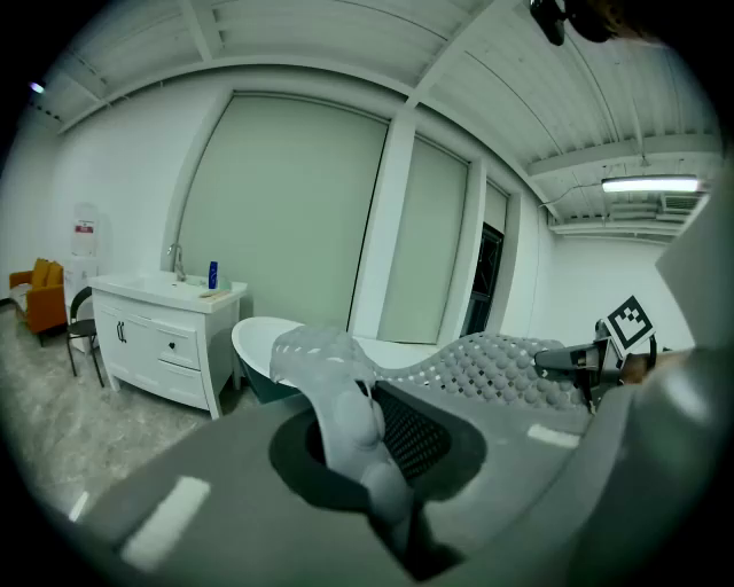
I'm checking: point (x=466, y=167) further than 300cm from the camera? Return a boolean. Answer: false
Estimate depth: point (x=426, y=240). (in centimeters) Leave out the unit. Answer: 143.8
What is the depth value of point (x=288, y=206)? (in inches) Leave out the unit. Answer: 43.5
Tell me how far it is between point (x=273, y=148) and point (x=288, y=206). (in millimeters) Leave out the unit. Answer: 511
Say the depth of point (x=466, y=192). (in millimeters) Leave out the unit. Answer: 1470
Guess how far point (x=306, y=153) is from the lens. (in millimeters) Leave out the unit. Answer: 1060
